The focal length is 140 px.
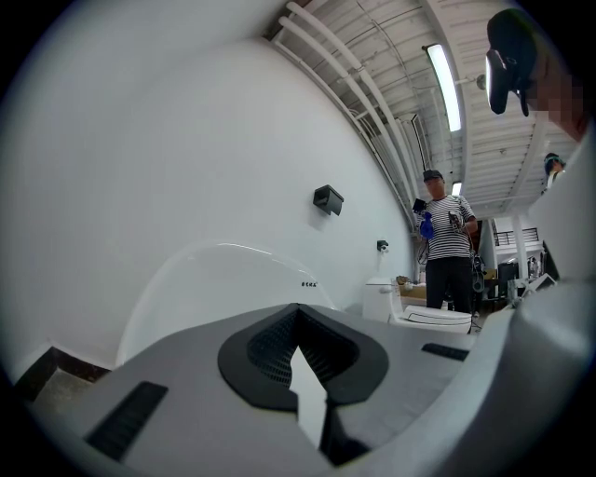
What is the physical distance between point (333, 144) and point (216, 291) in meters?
1.364

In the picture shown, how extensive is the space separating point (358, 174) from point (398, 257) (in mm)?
1492

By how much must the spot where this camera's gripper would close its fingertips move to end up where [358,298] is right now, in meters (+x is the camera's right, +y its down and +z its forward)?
(0.476, 0.441, 0.915)

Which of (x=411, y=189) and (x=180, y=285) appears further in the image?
(x=411, y=189)

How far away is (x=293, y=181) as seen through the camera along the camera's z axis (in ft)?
2.426

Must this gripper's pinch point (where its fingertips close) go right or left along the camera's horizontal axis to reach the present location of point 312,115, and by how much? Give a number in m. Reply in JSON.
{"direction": "right", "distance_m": 0.112}

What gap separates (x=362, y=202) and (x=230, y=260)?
133.9 centimetres

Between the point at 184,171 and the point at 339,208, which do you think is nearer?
the point at 184,171

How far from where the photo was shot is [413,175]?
2.237 meters

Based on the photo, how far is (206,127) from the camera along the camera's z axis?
0.455m

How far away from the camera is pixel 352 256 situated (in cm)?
102.2

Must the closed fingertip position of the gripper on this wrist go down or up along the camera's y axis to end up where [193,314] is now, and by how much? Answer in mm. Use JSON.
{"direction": "down", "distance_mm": 61}

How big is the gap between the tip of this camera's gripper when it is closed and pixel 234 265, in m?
0.177

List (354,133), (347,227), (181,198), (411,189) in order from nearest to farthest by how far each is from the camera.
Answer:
(181,198) < (347,227) < (354,133) < (411,189)

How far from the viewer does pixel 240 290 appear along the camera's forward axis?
0.775 ft

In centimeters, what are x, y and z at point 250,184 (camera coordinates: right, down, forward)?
(-21.1, -22.7, 57.3)

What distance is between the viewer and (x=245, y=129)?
0.580 m

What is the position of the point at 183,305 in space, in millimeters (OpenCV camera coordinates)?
(-163, 97, 156)

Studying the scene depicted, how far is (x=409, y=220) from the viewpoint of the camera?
3029 mm

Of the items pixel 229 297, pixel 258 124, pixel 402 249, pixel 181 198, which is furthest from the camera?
pixel 402 249

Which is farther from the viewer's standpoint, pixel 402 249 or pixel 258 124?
pixel 402 249

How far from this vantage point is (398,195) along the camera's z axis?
2395 mm

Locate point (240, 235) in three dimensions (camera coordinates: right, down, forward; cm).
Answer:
(-22.5, -0.7, 52.3)

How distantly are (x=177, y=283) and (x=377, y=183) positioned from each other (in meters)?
2.158

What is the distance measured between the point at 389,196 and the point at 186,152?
2.591 m

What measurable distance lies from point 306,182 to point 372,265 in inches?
39.94

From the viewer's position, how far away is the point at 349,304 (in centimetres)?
93.3
